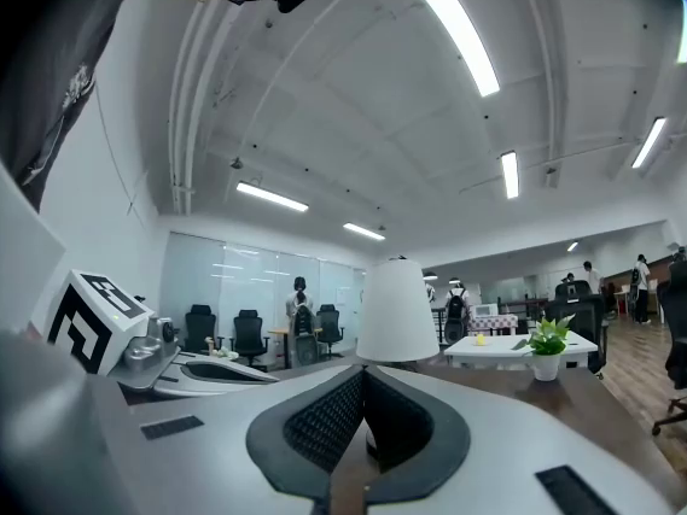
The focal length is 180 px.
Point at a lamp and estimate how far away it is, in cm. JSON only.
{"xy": [397, 312], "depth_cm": 29.6}
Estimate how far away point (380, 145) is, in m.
2.708
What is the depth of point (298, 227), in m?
4.160
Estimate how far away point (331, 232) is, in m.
4.789
